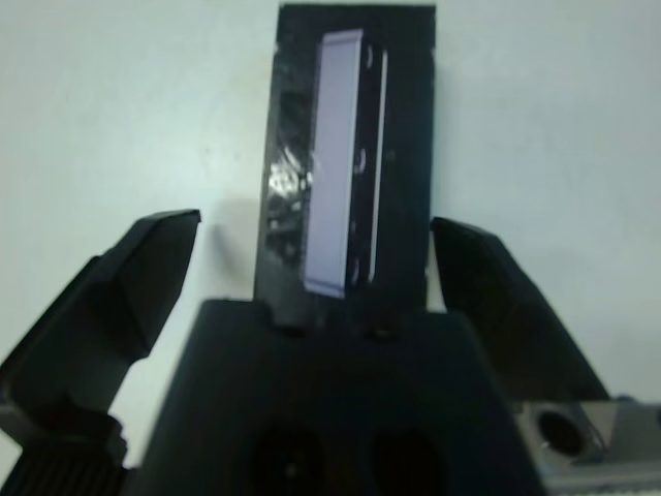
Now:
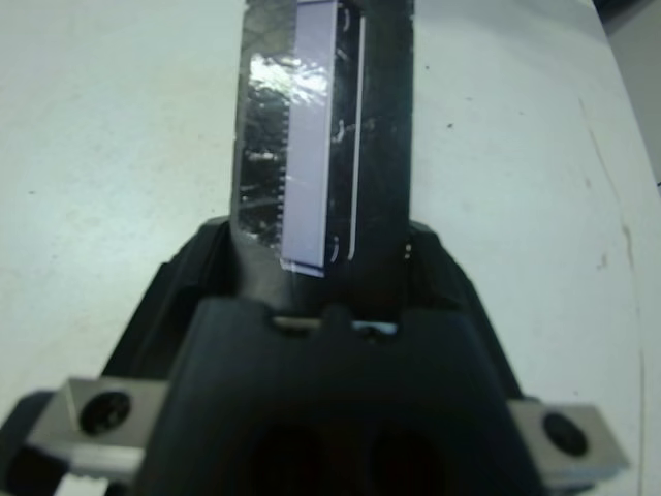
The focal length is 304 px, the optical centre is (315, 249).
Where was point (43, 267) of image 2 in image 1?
[195, 45]
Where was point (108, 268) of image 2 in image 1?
[241, 37]
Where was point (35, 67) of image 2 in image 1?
out of view
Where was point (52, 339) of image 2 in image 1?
[215, 95]
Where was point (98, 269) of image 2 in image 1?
[234, 40]
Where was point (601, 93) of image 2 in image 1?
out of view
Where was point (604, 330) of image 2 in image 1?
out of view
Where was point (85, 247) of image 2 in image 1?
[220, 24]
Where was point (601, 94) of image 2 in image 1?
out of view
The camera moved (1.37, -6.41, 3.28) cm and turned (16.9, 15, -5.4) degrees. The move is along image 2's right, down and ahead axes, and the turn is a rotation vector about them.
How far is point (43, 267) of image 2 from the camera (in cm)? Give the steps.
Match in image 1: (195, 45)
Lens distortion: small
With the camera's turn undone = (195, 45) rotated by (-16.9, -15, 5.4) degrees = (134, 126)
Disparity in y = 126 - 267 = -141 px
Pixels from centre = 126 - 249 = -123 px
Depth = (focal length × move down - pixels from centre × move ahead) / disparity = (304 × (-6.41) - (-123) × 3.28) / (-141) = (-1948.64 - (-403.44)) / (-141) = -1545.2 / (-141) = 11.0 cm
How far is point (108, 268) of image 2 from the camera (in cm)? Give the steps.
Match in image 1: (241, 37)
Lens distortion: small
With the camera's turn undone = (241, 37) rotated by (-16.9, -15, 5.4) degrees = (183, 130)
Disparity in y = 130 - 268 = -138 px
Pixels from centre = 130 - 249 = -119 px
Depth = (focal length × move down - pixels from centre × move ahead) / disparity = (304 × (-6.41) - (-119) × 3.28) / (-138) = (-1948.64 - (-390.32)) / (-138) = -1558.32 / (-138) = 11.3 cm
